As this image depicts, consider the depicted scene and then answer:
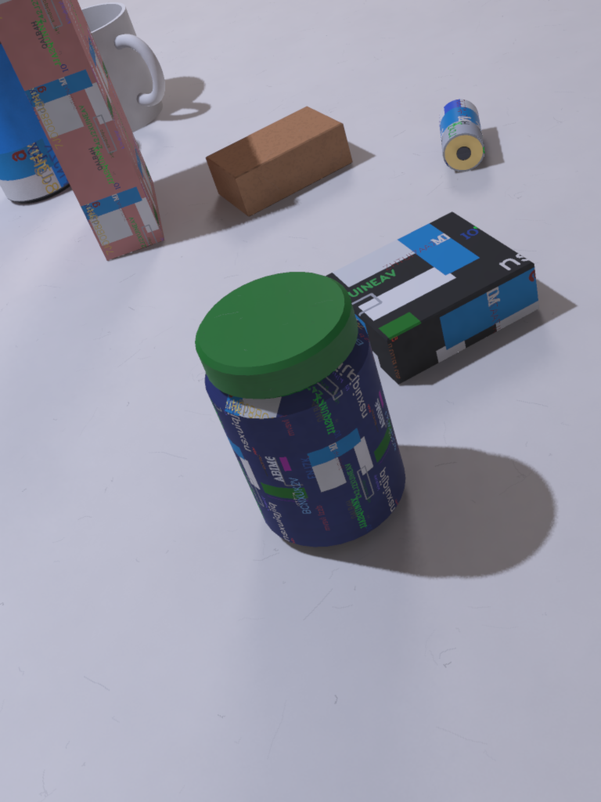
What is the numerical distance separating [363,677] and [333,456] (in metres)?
0.08

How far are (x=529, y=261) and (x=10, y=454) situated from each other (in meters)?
0.28

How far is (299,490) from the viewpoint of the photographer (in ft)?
1.08

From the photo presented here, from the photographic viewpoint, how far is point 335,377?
1.009 ft

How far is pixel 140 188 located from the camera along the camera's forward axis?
22.28 inches

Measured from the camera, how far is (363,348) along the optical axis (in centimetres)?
31.8

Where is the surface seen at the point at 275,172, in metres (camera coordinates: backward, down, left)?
(-0.578, -0.150, 0.017)

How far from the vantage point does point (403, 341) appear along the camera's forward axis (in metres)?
0.41

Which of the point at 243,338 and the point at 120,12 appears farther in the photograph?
the point at 120,12

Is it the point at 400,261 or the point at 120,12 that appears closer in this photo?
the point at 400,261

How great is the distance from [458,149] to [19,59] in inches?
10.45

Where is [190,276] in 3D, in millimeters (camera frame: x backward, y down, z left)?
(-548, -78, 69)

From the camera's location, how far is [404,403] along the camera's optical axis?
1.346 feet

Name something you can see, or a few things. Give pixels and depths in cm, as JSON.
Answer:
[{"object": "box", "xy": [437, 294], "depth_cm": 41.8}]

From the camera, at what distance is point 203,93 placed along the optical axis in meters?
0.78

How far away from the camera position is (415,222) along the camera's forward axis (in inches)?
20.67

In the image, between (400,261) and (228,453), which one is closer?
(228,453)

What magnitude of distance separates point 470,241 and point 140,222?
0.24 metres
